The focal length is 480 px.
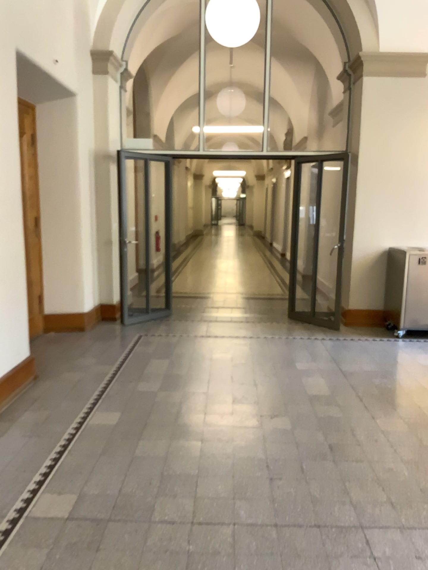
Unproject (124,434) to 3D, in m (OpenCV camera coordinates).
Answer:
(-0.58, 1.02, 3.14)

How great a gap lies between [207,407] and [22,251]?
194 cm

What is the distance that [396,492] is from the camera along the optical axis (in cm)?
253

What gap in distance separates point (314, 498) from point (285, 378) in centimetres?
174

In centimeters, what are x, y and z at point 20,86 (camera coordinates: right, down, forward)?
(-171, -170, 425)

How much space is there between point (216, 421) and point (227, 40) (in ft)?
10.7

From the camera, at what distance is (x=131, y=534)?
2.19m

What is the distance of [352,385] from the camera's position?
13.2 feet

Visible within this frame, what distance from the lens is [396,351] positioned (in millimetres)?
4859

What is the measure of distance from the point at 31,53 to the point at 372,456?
3989 millimetres

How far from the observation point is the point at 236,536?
2.18 meters

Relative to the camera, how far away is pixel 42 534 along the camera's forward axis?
2.18 metres

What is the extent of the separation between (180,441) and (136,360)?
164 centimetres

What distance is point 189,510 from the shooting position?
237cm

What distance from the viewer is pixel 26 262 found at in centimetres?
463

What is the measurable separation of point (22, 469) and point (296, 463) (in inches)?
61.5

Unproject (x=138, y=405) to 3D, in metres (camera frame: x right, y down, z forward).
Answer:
(-0.56, 0.95, 3.60)

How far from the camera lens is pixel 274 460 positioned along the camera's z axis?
282cm
